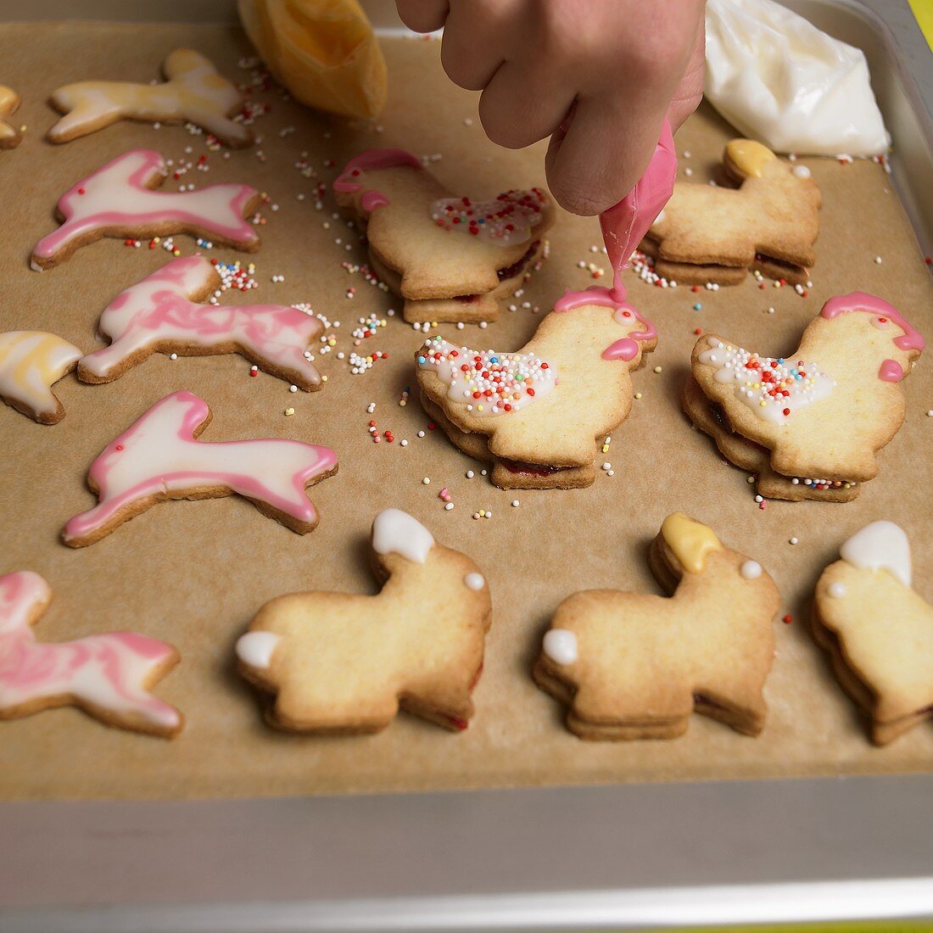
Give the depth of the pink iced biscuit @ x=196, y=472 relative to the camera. The depth is 16.2 in.
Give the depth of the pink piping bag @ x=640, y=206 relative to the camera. The depth is 16.5 in.
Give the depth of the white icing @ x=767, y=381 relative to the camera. The depth is 16.7 in.
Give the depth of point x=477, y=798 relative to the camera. The depth is 14.6 in.
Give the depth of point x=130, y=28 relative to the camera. The depth is 20.7 in.
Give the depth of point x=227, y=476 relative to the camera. The depth is 16.2 in.
